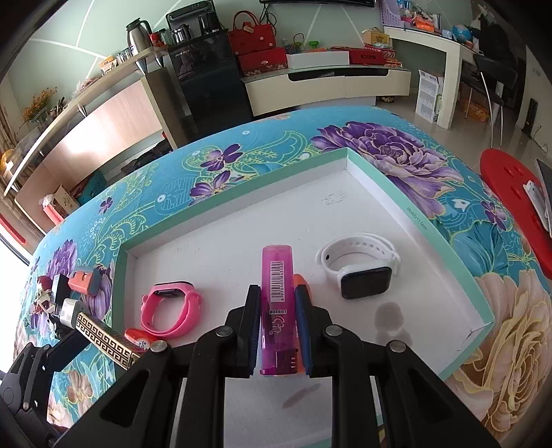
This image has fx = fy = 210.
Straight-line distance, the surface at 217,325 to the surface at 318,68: 142 centimeters.
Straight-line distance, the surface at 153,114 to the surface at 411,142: 140 centimeters.
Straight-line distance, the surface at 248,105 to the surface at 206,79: 30 centimeters.
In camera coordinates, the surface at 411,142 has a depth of 25 centimeters.
